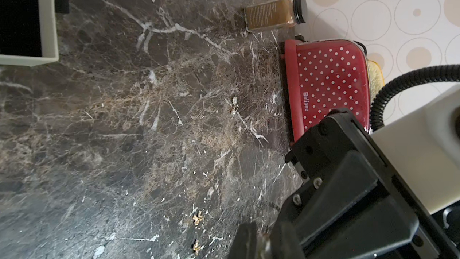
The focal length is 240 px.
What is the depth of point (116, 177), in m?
0.214
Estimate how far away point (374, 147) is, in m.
0.151
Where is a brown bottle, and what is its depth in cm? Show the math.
Pixel: (283, 12)
Edges: (246, 18), (306, 9)
Apparent span = √((306 - 246)² + (18 - 9)²) = 61 px
Actual span ≈ 10.8 cm
Depth = focal length × actual span / apparent span = 240 × 10.8 / 61 = 42.5 cm
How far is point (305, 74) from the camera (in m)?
0.574
